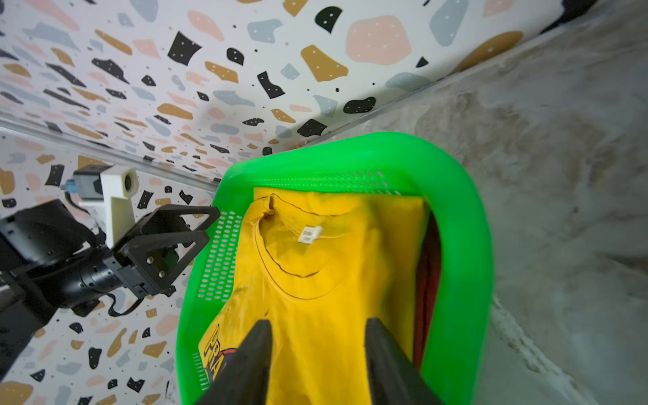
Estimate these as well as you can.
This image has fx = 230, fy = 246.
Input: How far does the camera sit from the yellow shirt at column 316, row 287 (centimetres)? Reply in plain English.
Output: Along the camera's viewing axis, the yellow shirt is 19.1 cm out.
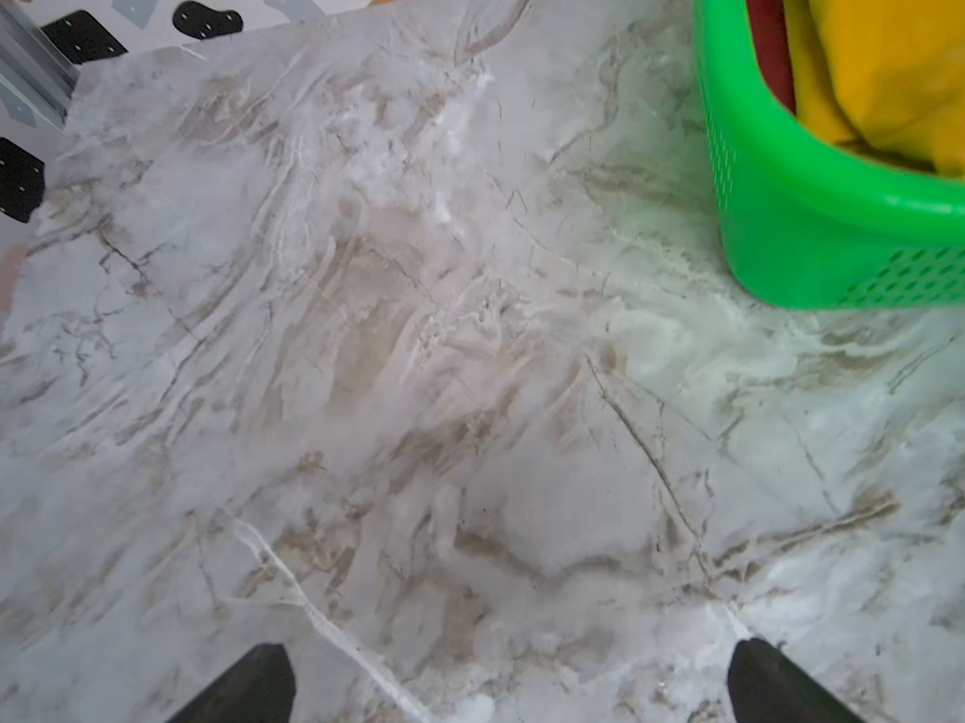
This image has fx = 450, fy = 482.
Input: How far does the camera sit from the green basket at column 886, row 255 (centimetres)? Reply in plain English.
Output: Along the camera's viewing axis, the green basket is 15.3 cm out.
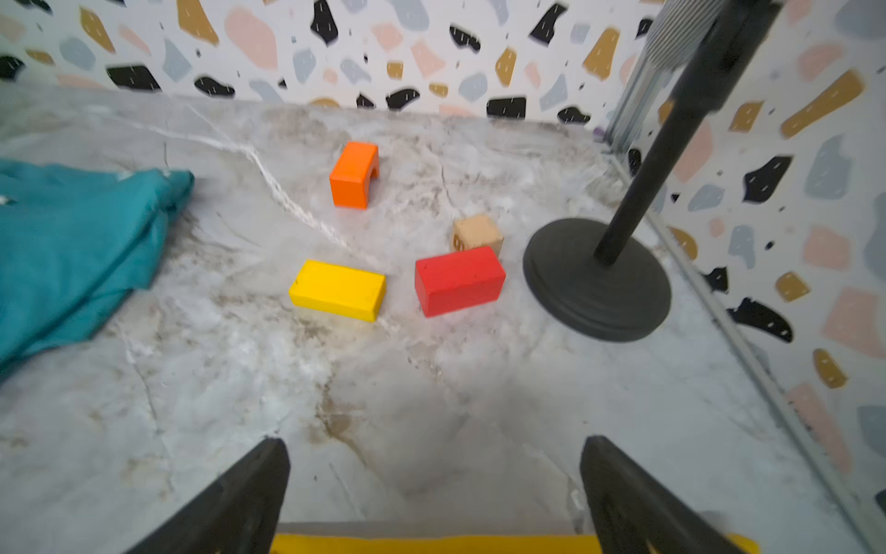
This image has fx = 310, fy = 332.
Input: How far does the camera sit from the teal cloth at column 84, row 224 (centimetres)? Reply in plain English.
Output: Along the camera's viewing axis, the teal cloth is 22.3 cm out.
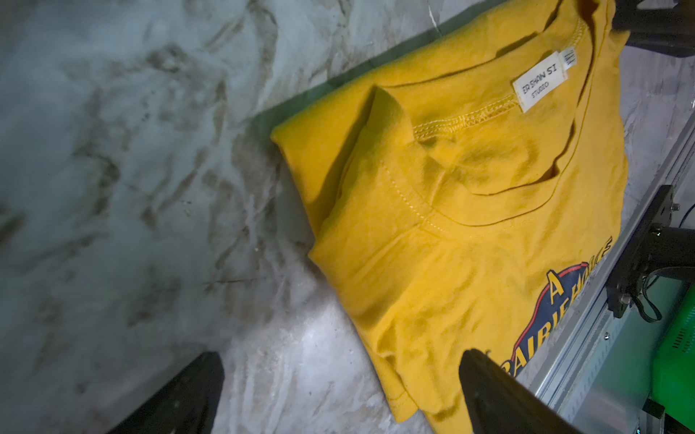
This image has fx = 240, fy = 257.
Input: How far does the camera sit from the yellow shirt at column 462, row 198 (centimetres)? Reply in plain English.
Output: Along the camera's viewing axis, the yellow shirt is 12.1 cm out.
